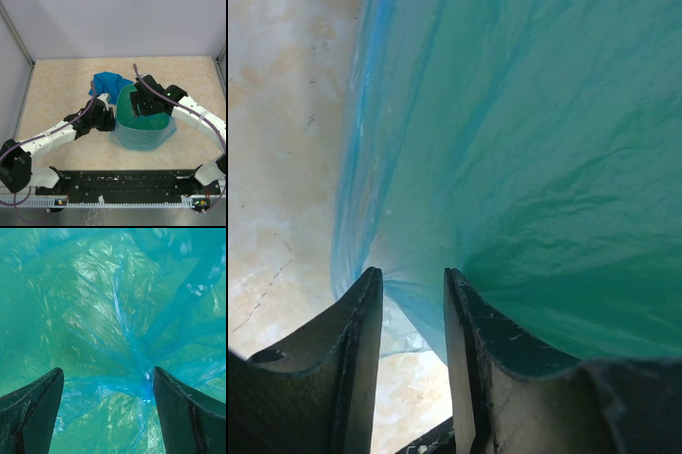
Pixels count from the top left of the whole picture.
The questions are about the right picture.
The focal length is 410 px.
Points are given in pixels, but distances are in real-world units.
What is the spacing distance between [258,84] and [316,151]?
4.4 centimetres

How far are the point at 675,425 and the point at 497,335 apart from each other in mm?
61

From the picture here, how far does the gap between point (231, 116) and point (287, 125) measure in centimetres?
2.7

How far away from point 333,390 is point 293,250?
0.544ft

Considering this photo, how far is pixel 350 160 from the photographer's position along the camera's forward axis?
0.746ft

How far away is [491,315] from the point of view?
4.17 inches

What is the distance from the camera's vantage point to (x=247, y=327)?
21.4cm

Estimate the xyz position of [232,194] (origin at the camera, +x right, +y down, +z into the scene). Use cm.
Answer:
(-11.4, -1.7, 19.8)

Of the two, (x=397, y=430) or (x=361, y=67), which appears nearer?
(x=361, y=67)

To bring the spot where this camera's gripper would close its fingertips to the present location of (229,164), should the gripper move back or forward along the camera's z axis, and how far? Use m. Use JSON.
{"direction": "forward", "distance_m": 0.047}

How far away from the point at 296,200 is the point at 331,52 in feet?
0.269

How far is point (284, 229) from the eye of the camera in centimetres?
21.6

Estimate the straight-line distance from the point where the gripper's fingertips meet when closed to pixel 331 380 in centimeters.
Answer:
8.1

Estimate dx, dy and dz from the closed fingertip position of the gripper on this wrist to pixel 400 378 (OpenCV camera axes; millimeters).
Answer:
(-22, 84, 127)

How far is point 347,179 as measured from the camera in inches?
9.00

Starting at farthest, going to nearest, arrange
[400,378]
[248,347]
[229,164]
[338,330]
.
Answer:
1. [400,378]
2. [248,347]
3. [229,164]
4. [338,330]

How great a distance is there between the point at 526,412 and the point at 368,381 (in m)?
0.078

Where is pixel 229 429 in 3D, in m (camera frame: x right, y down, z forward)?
(-0.022, 0.020, 0.038)

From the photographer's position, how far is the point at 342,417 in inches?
3.09

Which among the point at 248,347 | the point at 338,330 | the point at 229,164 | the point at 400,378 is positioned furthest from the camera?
the point at 400,378

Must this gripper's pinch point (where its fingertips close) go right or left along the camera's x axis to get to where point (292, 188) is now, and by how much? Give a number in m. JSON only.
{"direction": "left", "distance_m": 0.073}

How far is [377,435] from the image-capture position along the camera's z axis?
274 mm

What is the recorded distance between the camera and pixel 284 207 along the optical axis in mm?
214

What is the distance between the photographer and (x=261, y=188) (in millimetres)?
206

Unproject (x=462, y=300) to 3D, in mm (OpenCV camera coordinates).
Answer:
(2, 21, 118)

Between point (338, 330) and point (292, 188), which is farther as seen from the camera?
point (292, 188)
